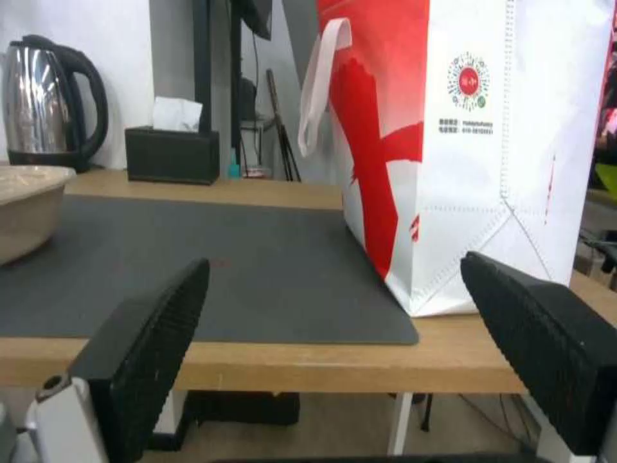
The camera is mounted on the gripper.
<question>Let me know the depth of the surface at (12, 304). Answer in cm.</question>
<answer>approx. 30.7 centimetres</answer>
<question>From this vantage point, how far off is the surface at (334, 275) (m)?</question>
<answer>approx. 0.410 metres</answer>
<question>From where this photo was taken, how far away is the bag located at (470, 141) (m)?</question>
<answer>approx. 0.309 metres</answer>
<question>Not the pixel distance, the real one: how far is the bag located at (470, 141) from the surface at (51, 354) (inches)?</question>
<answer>approx. 15.8 inches</answer>
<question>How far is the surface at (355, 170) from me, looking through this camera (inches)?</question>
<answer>approx. 14.7 inches</answer>
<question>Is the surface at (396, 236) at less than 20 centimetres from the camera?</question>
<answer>no</answer>
